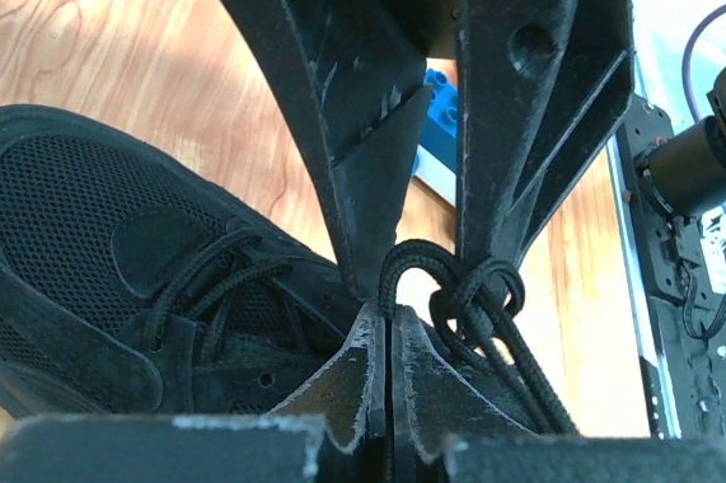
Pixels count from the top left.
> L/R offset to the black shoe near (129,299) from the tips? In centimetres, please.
left 7.1
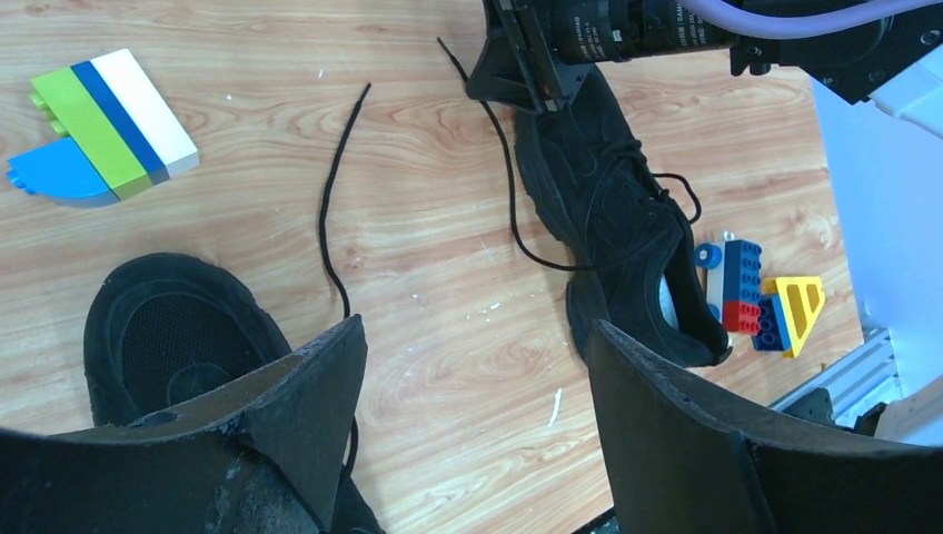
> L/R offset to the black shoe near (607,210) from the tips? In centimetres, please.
right 9.8
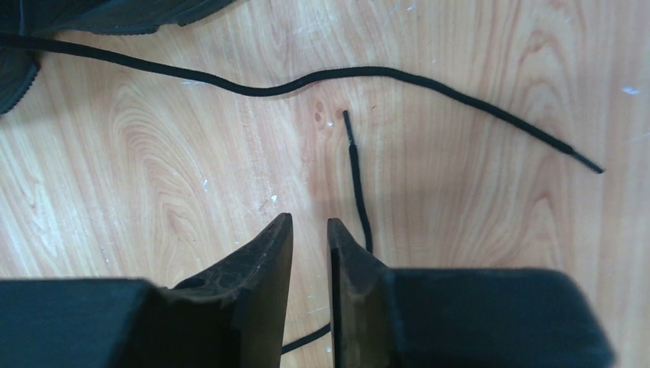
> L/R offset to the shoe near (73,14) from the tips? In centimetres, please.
left 8.9
